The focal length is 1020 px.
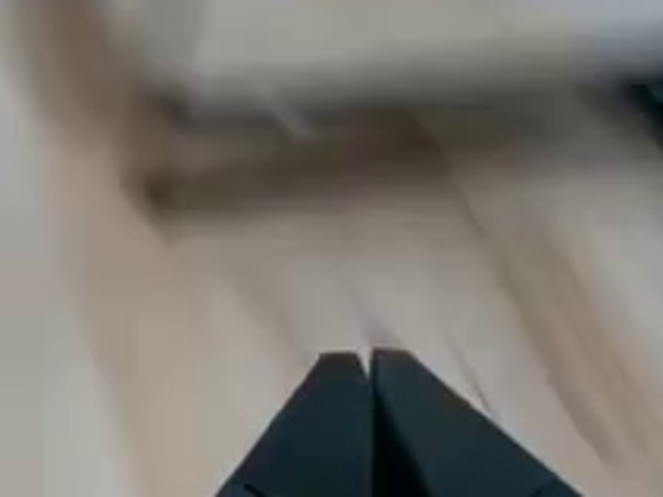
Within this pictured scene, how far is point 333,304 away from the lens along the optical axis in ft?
0.967

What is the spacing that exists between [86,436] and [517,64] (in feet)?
0.594

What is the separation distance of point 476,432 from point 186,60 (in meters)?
0.214

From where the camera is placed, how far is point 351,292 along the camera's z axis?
0.983 feet

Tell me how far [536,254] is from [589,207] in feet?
0.106

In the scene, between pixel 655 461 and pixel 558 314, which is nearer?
pixel 655 461

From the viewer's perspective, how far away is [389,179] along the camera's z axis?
333 mm

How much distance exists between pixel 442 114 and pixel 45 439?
17.6 centimetres

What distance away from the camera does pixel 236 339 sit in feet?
0.918

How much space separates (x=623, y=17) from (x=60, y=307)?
210mm

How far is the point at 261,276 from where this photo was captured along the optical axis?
0.295m

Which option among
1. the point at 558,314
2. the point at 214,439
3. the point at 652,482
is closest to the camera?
the point at 214,439

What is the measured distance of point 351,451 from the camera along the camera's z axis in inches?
3.10

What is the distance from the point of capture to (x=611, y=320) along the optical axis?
0.315 metres

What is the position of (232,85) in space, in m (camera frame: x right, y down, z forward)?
(-0.028, -0.046, 0.283)

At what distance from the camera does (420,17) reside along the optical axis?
31.8 cm

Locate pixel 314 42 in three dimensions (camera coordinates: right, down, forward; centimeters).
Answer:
(-0.6, -6.1, 29.8)

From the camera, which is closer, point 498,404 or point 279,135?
point 498,404

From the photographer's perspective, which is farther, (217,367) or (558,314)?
(558,314)

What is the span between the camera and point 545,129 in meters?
0.366

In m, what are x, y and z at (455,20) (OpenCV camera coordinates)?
(0.038, -0.072, 0.321)

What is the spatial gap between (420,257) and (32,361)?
121 mm

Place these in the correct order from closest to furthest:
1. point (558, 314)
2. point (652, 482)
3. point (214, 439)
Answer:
point (214, 439) < point (652, 482) < point (558, 314)
